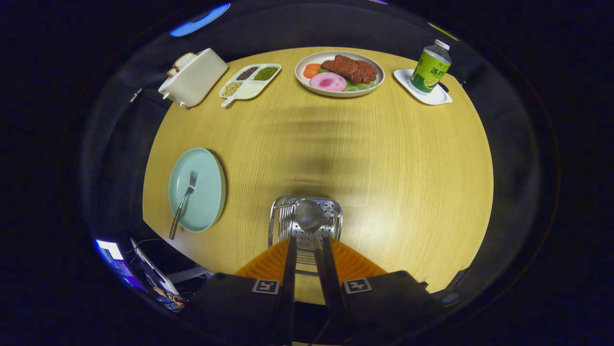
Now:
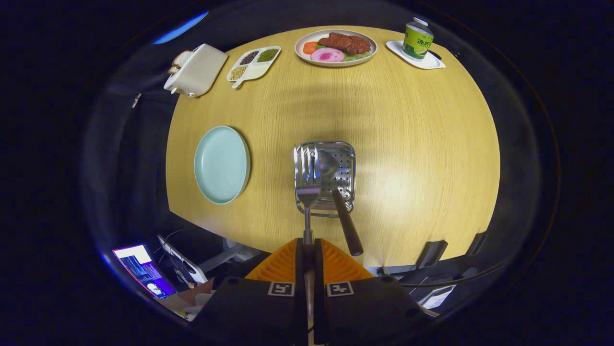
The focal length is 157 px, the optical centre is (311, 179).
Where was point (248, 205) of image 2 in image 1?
[219, 240]
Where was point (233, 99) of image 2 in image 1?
[220, 118]
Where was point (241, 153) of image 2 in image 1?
[217, 183]
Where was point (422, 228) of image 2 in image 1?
hidden
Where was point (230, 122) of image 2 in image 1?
[212, 145]
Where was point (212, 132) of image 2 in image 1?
[192, 152]
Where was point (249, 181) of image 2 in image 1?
[222, 215]
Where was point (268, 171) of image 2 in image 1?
[244, 209]
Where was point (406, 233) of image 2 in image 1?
hidden
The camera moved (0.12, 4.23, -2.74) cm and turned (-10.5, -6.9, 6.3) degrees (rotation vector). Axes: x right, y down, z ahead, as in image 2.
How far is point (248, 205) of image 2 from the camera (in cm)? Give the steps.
Match in image 1: (219, 240)
Lens distortion: too large to triangulate
Estimated depth ≈ 34.8 cm
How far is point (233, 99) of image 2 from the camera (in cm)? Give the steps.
Match in image 1: (220, 118)
Lens distortion: too large to triangulate
Estimated depth ≈ 34.5 cm
